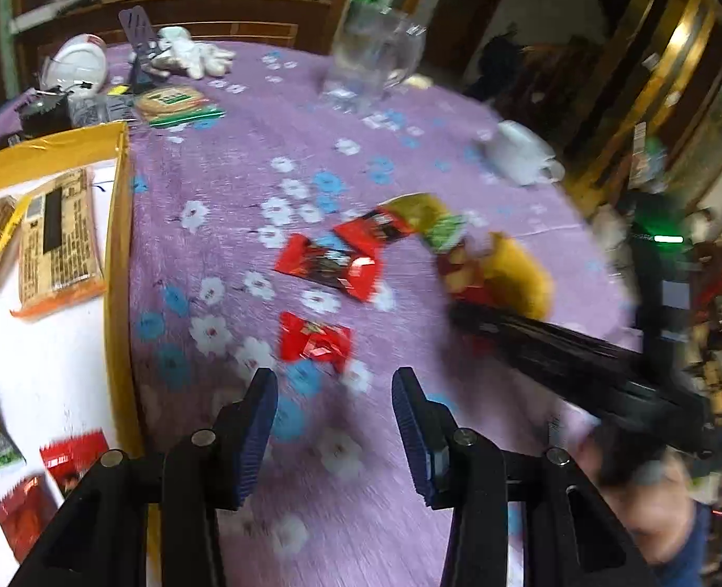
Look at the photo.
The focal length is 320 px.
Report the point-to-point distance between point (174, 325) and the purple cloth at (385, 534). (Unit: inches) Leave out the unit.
5.9
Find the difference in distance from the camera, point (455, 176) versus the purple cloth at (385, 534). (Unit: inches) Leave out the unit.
8.7
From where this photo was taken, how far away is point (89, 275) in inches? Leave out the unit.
4.9
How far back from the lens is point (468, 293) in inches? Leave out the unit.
9.1
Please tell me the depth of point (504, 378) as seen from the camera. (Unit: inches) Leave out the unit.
8.2
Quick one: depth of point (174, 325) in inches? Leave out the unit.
5.6
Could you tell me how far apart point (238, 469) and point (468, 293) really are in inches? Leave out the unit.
8.0
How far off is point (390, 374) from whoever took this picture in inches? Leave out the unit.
7.2
